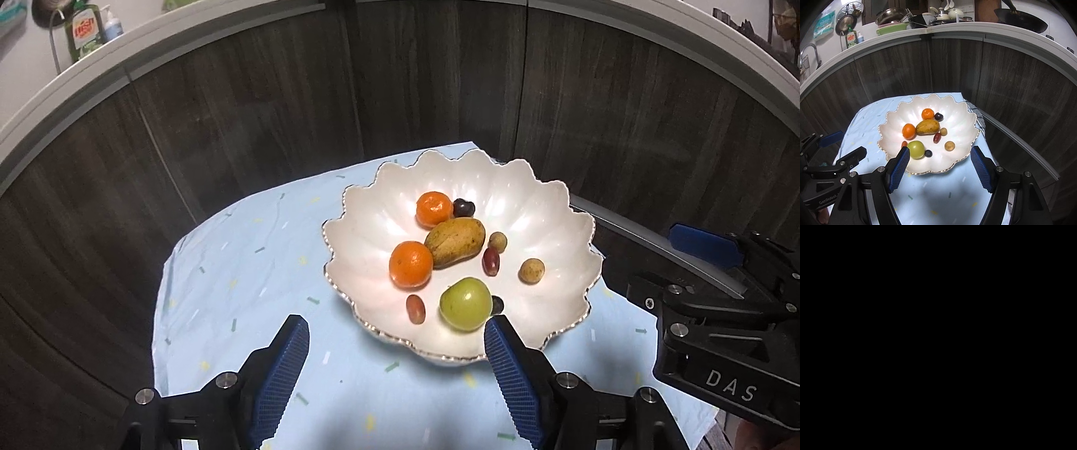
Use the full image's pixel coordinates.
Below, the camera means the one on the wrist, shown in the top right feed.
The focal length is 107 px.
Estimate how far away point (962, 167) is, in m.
0.249
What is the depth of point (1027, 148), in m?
0.323
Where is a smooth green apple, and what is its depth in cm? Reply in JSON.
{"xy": [916, 149], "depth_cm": 24.8}
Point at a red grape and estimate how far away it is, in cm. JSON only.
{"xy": [936, 137], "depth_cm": 30.0}
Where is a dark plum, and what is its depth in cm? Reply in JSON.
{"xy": [939, 116], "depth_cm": 35.6}
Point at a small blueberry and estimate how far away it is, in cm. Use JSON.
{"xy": [928, 153], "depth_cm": 27.0}
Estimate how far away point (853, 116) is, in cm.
49.0
